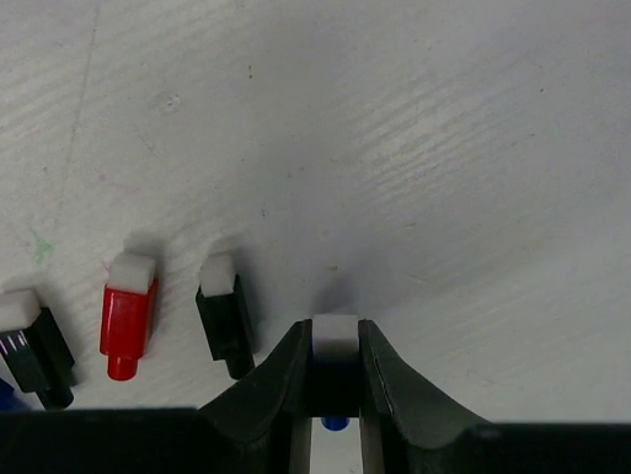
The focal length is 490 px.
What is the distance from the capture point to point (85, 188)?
0.14m

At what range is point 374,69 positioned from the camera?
129mm

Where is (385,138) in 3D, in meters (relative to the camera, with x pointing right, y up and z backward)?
(0.020, 0.028, -0.136)

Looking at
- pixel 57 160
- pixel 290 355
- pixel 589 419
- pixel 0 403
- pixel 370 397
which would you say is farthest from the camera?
pixel 589 419

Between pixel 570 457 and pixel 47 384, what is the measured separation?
159 millimetres

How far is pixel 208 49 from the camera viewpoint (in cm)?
12.6

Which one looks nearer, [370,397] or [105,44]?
[370,397]

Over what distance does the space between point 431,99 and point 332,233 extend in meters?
0.05

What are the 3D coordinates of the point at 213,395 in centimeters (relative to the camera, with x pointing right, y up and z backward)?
(-3.6, -5.6, -17.0)

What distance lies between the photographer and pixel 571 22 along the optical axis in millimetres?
126

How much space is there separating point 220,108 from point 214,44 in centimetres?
1.6

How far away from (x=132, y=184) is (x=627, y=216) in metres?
0.15

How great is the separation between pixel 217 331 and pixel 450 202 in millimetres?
80

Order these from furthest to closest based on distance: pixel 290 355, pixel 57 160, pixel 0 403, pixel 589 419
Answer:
1. pixel 589 419
2. pixel 0 403
3. pixel 57 160
4. pixel 290 355

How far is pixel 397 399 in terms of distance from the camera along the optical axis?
0.09 metres

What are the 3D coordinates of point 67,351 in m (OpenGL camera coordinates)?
(-0.080, -0.037, -0.157)

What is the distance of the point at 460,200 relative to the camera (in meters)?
0.14

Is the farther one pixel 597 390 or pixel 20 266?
pixel 597 390

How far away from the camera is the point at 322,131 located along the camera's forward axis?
135mm

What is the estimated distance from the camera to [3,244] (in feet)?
0.47

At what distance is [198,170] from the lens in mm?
138

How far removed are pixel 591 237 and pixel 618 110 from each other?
40 millimetres

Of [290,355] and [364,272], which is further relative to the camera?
[364,272]
